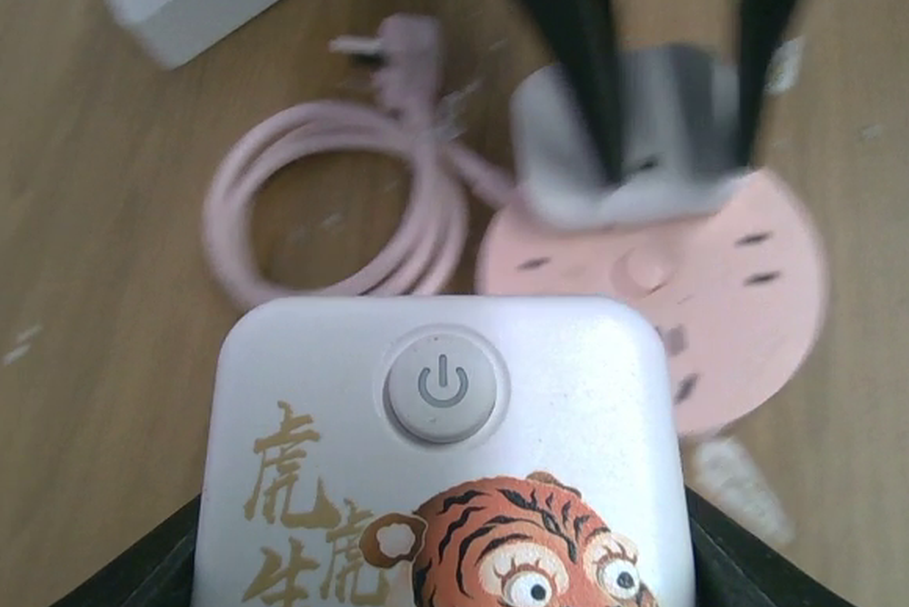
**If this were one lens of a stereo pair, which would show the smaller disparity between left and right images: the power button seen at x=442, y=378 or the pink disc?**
The pink disc.

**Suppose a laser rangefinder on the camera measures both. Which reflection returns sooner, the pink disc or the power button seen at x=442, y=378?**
The power button.

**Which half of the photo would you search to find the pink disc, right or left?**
Right.

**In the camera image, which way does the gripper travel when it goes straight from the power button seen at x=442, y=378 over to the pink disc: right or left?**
Right.

